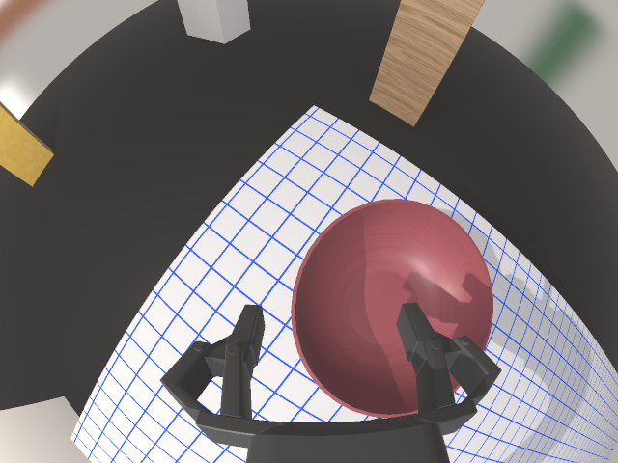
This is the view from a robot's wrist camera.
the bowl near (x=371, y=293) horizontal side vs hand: right
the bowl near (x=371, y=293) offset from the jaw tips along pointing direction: 10.0 cm
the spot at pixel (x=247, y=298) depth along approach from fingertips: 9.4 cm
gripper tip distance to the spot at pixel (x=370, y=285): 13.2 cm
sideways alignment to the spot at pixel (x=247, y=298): left 7.3 cm
